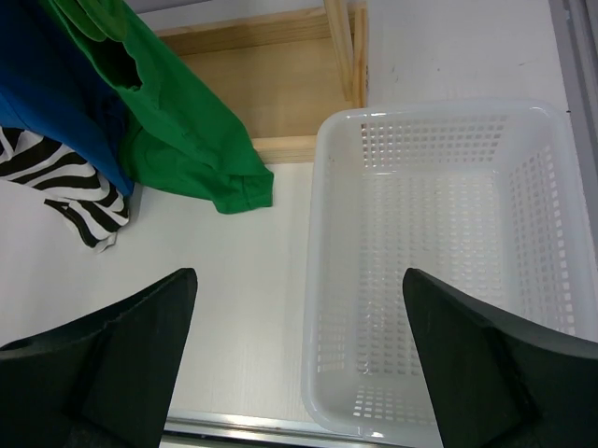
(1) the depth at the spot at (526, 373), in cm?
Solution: Its depth is about 7 centimeters.
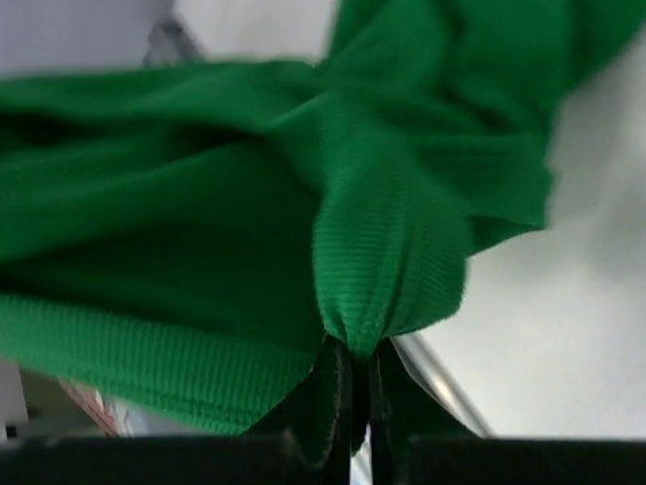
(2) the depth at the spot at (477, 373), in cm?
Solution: Its depth is about 30 centimeters.
